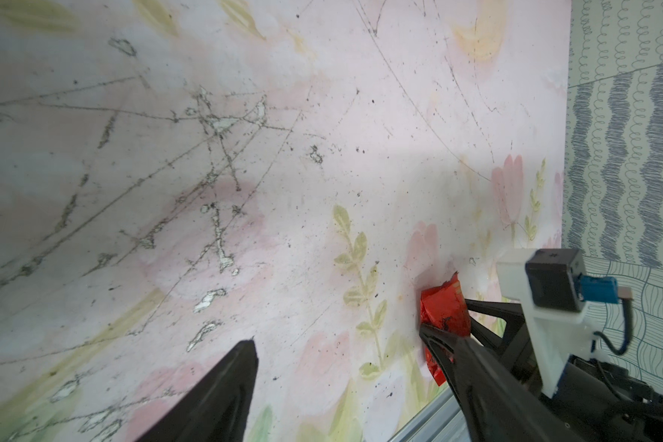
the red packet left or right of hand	right
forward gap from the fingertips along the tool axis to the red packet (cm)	12.7
